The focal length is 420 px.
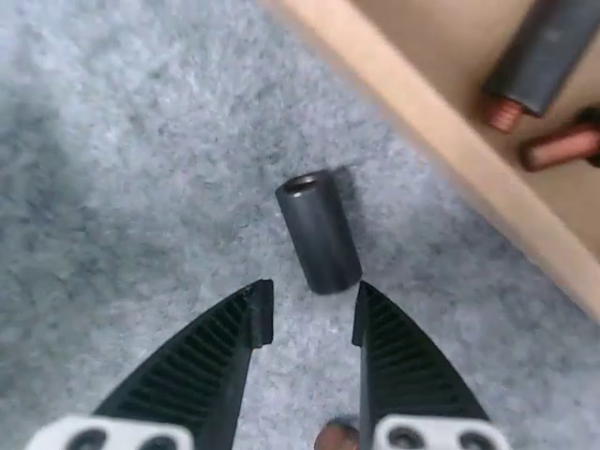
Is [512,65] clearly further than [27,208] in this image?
No

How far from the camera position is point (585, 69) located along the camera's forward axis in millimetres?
121

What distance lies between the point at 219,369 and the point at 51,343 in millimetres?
96

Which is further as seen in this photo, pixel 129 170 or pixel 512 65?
pixel 129 170

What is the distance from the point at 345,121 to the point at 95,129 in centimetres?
7.5

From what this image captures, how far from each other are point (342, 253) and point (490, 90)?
0.060 metres

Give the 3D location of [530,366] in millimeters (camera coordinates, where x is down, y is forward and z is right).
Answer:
(53, 160, 83)

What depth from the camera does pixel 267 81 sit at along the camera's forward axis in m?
0.122

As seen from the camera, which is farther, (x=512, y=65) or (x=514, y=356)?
(x=514, y=356)

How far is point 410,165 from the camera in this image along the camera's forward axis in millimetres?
132

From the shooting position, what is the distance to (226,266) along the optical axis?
0.144 meters

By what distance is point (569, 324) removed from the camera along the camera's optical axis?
0.154 m

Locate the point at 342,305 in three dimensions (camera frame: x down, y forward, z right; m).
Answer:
(0.028, 0.150, 0.012)

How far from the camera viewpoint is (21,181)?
132 mm

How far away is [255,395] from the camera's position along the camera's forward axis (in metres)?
0.164

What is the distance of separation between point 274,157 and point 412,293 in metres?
0.068

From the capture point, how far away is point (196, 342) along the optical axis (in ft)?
0.331

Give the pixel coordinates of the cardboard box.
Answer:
(450,131)
